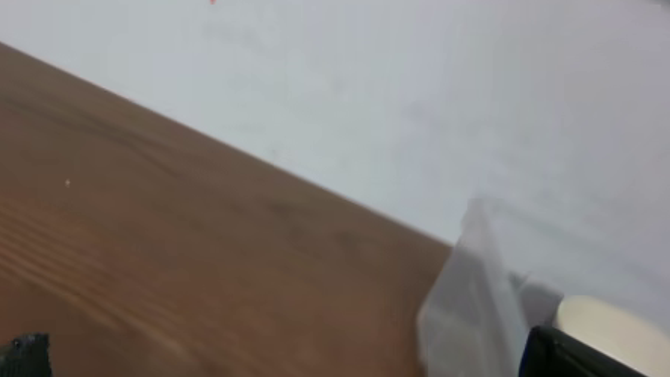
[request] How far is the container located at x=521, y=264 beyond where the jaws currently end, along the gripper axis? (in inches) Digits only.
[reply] 12.4
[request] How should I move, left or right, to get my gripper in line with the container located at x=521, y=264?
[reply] right
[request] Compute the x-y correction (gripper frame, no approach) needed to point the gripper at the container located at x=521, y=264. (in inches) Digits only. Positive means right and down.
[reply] [9.2, 8.1]
